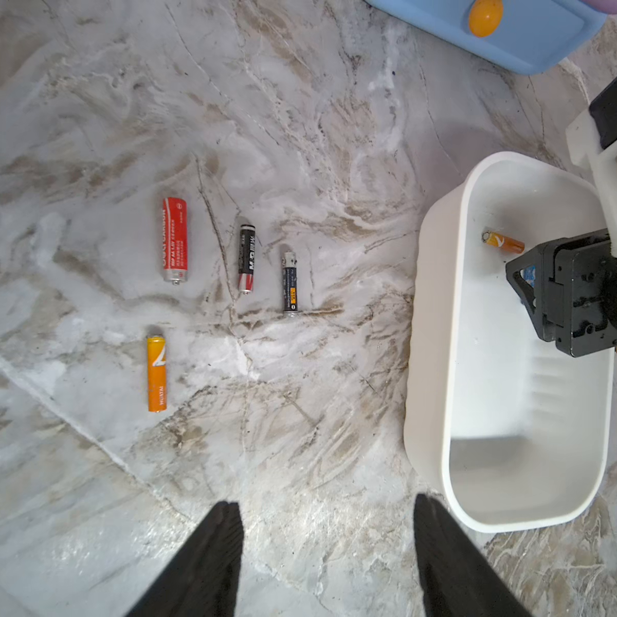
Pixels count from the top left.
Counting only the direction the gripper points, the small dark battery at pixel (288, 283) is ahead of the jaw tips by 16.5cm.
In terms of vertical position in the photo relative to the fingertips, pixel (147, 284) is further up.
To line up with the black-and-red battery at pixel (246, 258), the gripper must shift left.
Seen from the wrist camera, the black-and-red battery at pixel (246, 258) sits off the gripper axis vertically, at 1.9cm up.
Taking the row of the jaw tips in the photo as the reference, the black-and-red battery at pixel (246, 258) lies above it.
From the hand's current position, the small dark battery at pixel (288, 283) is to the left.
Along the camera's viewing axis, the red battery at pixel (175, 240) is 21.2cm out.
